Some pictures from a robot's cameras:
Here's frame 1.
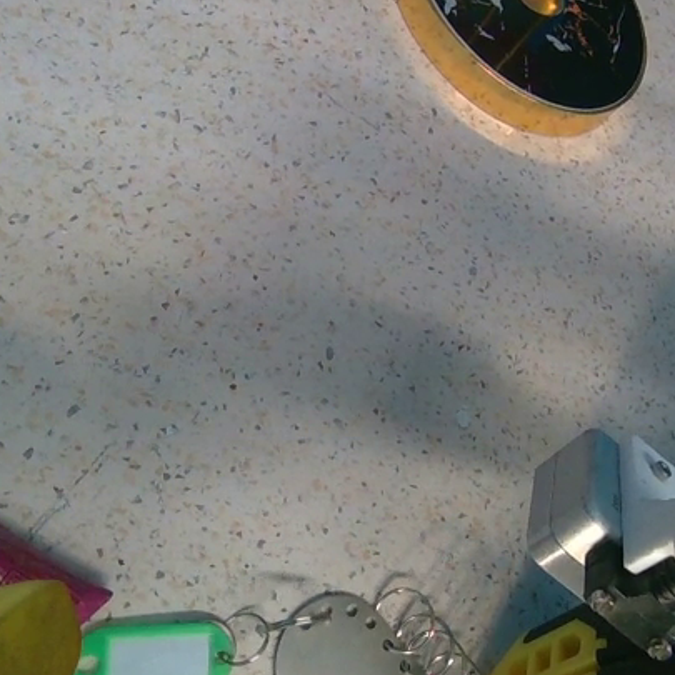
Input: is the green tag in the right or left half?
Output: left
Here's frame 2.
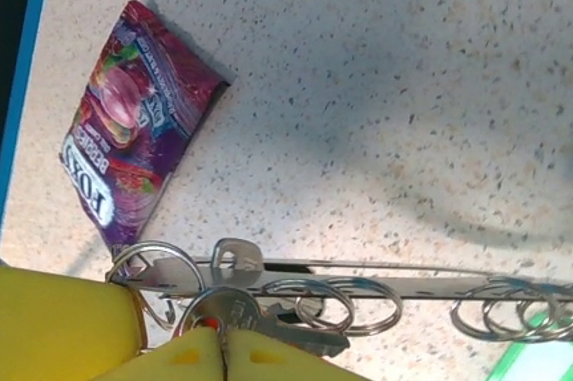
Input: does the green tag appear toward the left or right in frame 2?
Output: right
